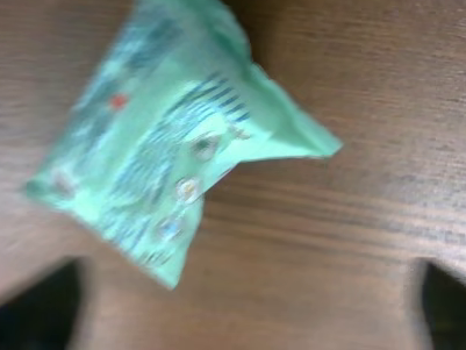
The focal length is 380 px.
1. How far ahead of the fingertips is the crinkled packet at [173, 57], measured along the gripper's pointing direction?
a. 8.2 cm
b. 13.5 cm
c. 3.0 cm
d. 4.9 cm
c
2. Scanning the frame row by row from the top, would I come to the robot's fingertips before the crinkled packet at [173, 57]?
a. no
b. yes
a
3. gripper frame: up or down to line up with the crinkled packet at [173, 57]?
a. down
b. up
b
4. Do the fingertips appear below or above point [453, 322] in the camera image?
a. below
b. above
b
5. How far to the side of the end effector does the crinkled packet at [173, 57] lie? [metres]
0.020 m to the left
